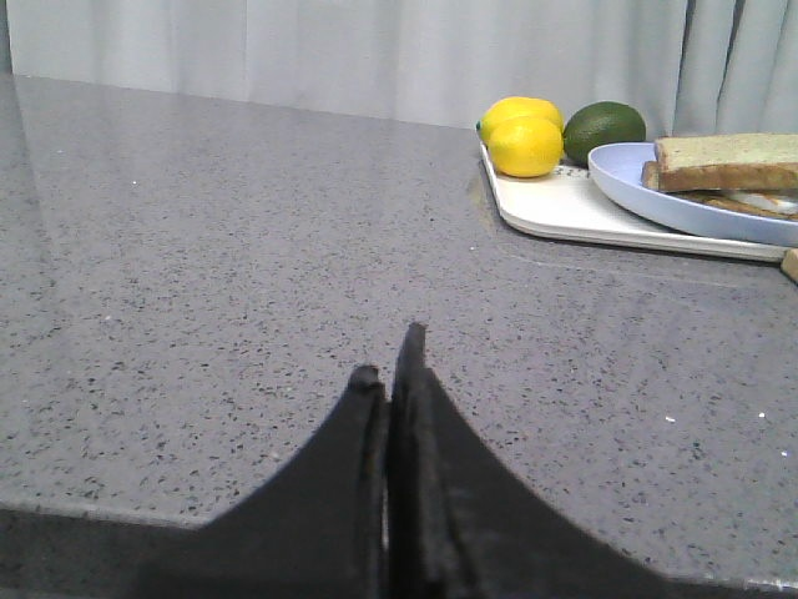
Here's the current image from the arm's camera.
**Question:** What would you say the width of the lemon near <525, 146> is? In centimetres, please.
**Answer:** 6.8

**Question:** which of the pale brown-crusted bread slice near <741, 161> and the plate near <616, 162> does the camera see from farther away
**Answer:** plate

